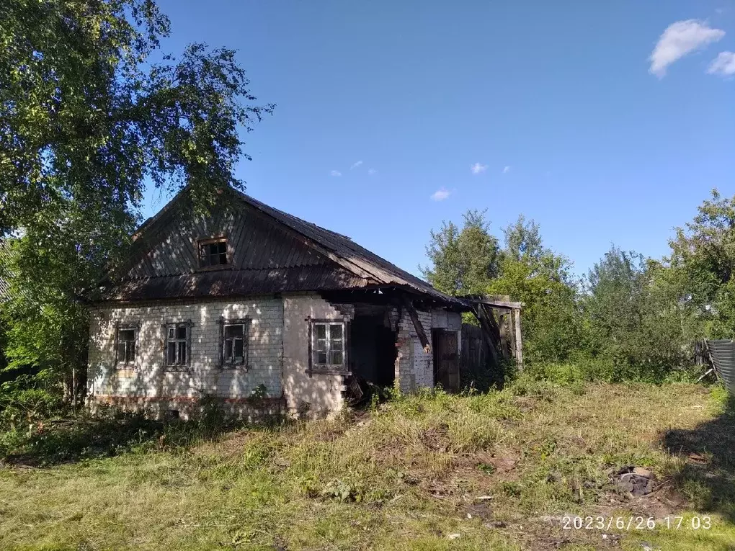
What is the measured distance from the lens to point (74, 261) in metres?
14.5

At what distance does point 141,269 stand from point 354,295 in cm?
658

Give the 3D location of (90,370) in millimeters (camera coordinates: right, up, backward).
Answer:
(-7991, -2744, -14849)

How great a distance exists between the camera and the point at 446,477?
7347 millimetres

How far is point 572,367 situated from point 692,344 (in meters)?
4.35

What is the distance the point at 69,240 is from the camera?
11.8m

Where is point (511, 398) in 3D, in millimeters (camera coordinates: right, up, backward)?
(3668, -3145, -13130)

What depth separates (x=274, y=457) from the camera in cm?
884

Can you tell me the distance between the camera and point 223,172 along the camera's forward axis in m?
11.3

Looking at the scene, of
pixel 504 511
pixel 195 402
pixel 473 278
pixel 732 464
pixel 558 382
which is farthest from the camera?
pixel 473 278

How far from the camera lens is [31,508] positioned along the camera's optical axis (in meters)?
6.56

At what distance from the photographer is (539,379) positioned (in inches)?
665

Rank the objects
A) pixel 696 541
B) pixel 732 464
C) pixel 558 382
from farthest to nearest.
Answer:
1. pixel 558 382
2. pixel 732 464
3. pixel 696 541

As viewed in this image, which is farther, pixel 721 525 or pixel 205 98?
pixel 205 98

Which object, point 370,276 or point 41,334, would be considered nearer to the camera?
point 370,276

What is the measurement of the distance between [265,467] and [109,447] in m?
4.30

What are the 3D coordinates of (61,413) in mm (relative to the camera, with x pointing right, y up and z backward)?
(-8549, -3867, -14389)

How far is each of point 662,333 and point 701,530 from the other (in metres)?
13.4

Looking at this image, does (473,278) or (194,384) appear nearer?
(194,384)

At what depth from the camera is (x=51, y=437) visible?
10.7 m

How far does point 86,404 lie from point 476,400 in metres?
10.9

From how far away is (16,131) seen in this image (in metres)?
8.88

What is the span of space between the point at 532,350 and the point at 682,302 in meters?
9.30
